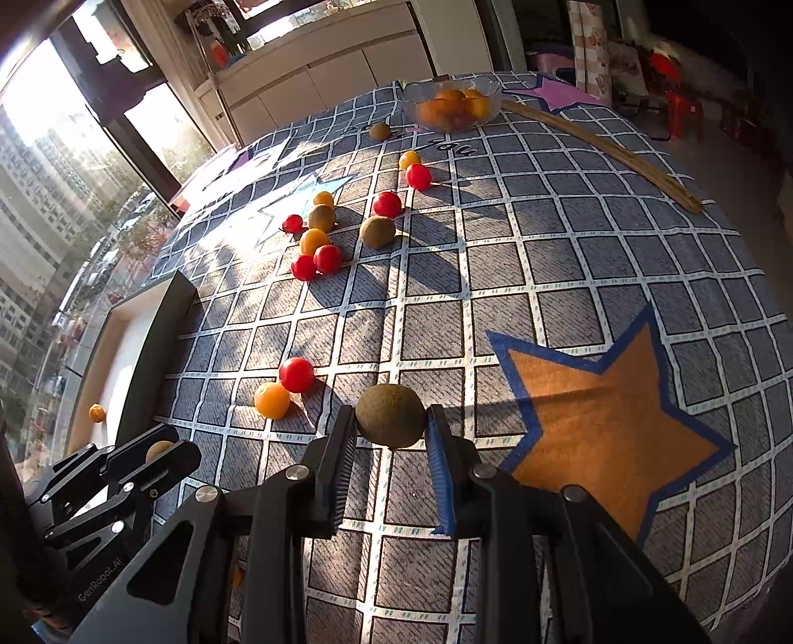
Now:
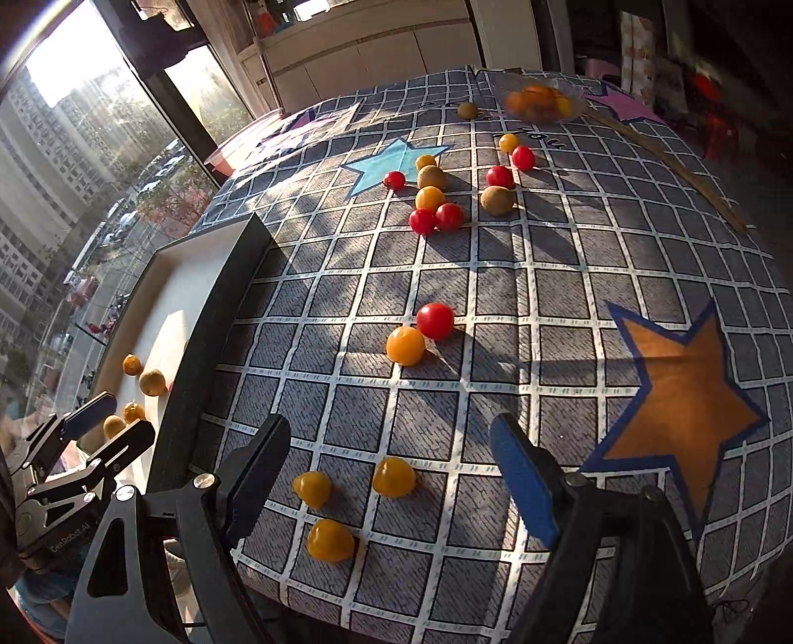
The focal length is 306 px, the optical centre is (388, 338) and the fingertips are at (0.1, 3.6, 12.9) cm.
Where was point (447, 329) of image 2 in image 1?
[304, 383]
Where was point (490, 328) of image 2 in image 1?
[348, 378]
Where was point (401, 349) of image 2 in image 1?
[266, 405]
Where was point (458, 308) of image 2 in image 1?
[324, 358]
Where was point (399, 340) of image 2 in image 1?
[264, 395]
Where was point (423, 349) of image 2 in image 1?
[288, 402]
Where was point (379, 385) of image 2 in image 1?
[256, 437]
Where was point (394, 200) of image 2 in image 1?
[290, 245]
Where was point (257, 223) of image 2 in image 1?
[181, 280]
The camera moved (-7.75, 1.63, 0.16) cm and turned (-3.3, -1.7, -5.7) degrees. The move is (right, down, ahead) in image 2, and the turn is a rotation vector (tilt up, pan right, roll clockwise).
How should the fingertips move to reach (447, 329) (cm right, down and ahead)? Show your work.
Match in image 1: (304, 383)
Lens distortion: small
Without the rotation = (304, 383) rotated by (3.3, 1.7, 5.7) degrees = (311, 357)
Parallax in x = 311 - 447 = -136 px
Pixels from centre = 311 - 388 = -77 px
Depth = (focal length · move right - pixels from centre · move ahead) / parallax = (306 · (-7.75) - (-77) · 0.16) / (-136) = (-2371.5 - (-12.32)) / (-136) = -2359.18 / (-136) = 17.3 cm
Right of the camera = (x - centre x) · depth / focal length = (447 - 388) · 17.3 / 306 = 3.3 cm
Down from the camera = (y - centre y) · depth / focal length = (329 - 338) · 17.3 / 306 = -0.5 cm
Offset = (right, down, depth) - fingertips = (3.3, -0.5, 17.3) - (0.1, 3.6, 12.9) = (3.2, -4.1, 4.4) cm
Between the fingers? no
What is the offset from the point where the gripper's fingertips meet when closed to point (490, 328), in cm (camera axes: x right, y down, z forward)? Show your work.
Match in image 1: (348, 378)
Lens distortion: small
Without the rotation = (348, 378) rotated by (3.3, 1.7, 5.7) degrees = (355, 356)
Parallax in x = 355 - 490 = -135 px
Pixels from centre = 355 - 388 = -33 px
Depth = (focal length · move right - pixels from centre · move ahead) / parallax = (306 · (-7.75) - (-33) · 0.16) / (-135) = (-2371.5 - (-5.28)) / (-135) = -2366.22 / (-135) = 17.5 cm
Right of the camera ≈ 6.1 cm
Down from the camera ≈ -0.6 cm
Offset = (right, down, depth) - fingertips = (6.1, -0.6, 17.5) - (0.1, 3.6, 12.9) = (6.0, -4.2, 4.6) cm
Between the fingers? no
